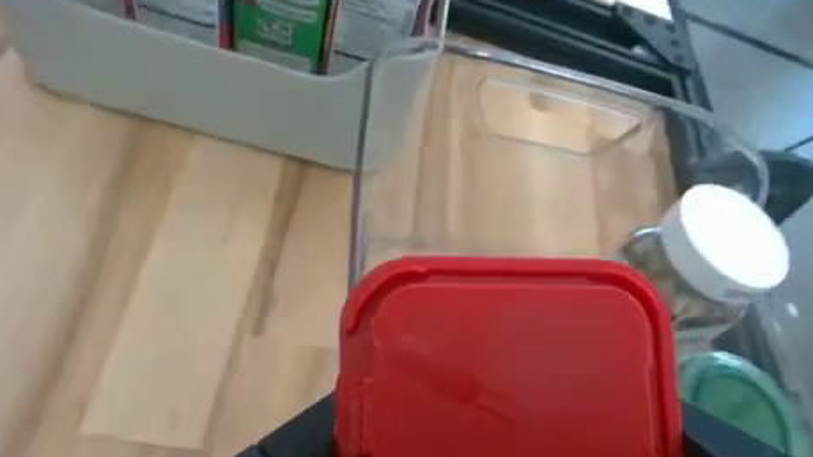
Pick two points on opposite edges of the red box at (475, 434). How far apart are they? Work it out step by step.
Real size: about 4.7 cm
Edges: (335, 434), (681, 434)
Size in the image = 681 - 335 = 346 px
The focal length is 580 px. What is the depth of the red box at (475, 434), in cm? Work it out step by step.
Distance = focal length * real size / size in the image = 580 * 4.7 / 346 = 7.9 cm
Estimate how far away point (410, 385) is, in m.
0.075
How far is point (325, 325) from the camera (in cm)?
25.6
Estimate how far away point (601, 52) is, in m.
0.419
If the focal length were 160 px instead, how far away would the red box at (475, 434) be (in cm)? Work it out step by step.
Distance = focal length * real size / size in the image = 160 * 4.7 / 346 = 2.2 cm
